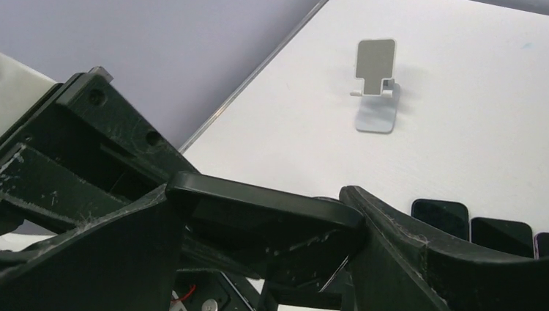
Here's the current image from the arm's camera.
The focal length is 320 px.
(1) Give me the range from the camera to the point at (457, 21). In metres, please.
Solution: 0.622 m
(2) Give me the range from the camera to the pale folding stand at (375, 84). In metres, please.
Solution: 0.528 m
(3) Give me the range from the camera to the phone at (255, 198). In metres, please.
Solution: 0.100 m
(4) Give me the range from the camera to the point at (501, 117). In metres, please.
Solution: 0.506 m
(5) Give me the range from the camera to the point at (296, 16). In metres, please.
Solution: 0.839 m
